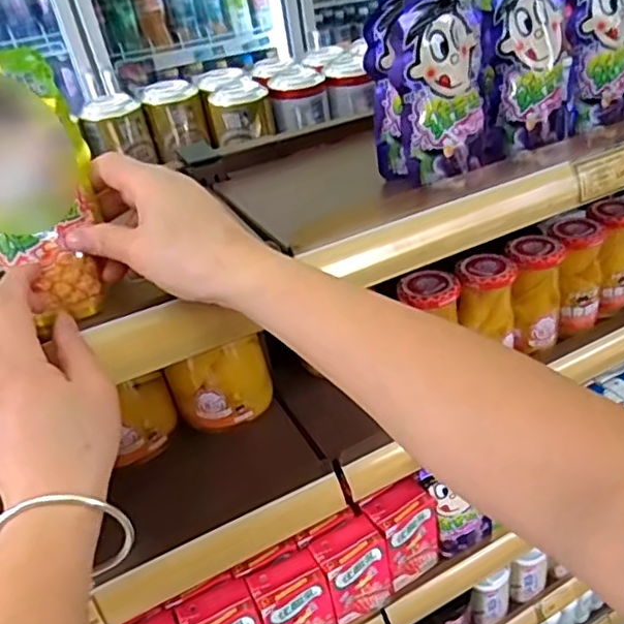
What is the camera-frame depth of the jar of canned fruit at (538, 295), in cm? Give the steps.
Opposite edges: (534, 234), (534, 355)
True size across the line of sight ≈ 12.6 cm
Size in pixels = 355 − 234 = 121 px
Focal length ≈ 620 px
Depth = focal length × true size / size in pixels = 620 × 12.6 / 121 = 64.6 cm
